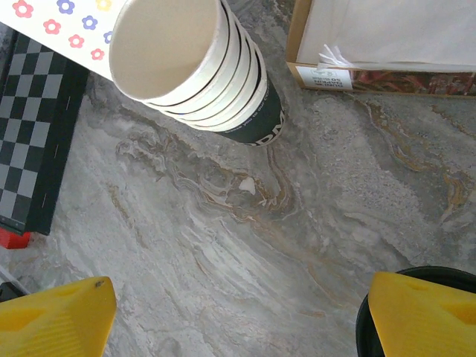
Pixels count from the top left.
- the takeout coffee located at (195, 71) distance (gripper tips) (millimeters): 122
